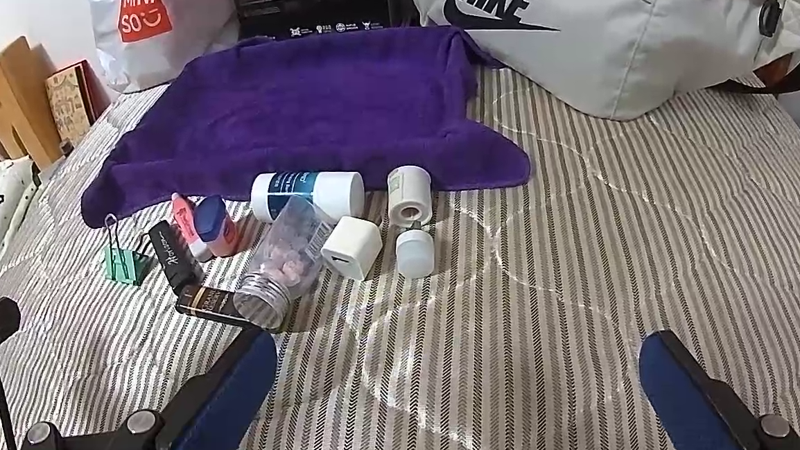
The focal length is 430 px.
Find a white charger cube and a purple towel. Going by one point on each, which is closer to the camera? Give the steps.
White charger cube: pixel (354, 243), depth ≈ 24.8 cm
Purple towel: pixel (370, 102), depth ≈ 38.6 cm
Depths: 24.8 < 38.6
Closer: white charger cube
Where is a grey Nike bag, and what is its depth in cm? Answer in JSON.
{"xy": [624, 5], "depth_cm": 28.3}
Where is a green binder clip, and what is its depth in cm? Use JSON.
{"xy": [127, 268], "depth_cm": 25.5}
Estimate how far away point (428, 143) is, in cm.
28.5
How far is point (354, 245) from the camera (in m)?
0.25
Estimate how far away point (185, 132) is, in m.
0.38
